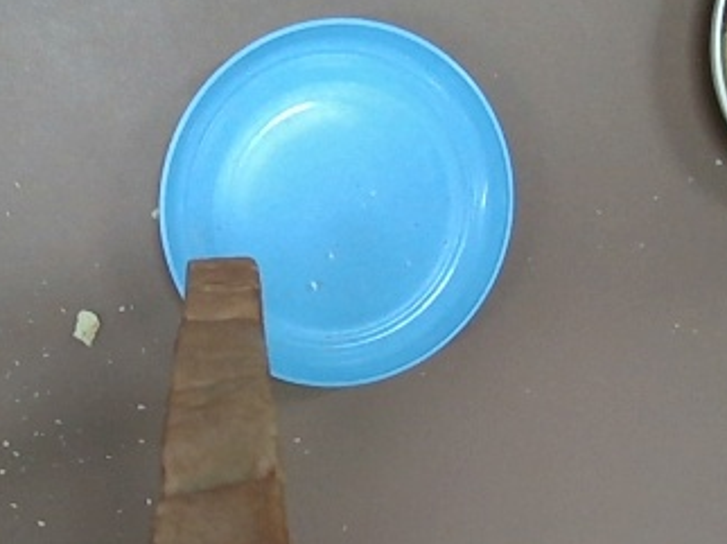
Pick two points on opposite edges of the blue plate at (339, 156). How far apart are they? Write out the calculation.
Physical span ~ 19.8 cm
Opposite edges: (208, 80), (472, 313)
Span in the image = sqrt((472 - 208)**2 + (313 - 80)**2) = 352 px
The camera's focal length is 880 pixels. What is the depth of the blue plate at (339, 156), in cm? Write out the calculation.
Distance = focal length * physical span / span in the image = 880 * 19.8 / 352 = 49.5 cm
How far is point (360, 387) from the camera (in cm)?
53.6
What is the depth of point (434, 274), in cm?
51.4
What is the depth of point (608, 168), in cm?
52.4
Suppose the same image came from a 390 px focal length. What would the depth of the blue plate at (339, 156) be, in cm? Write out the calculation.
Distance = focal length * physical span / span in the image = 390 * 19.8 / 352 = 21.9 cm
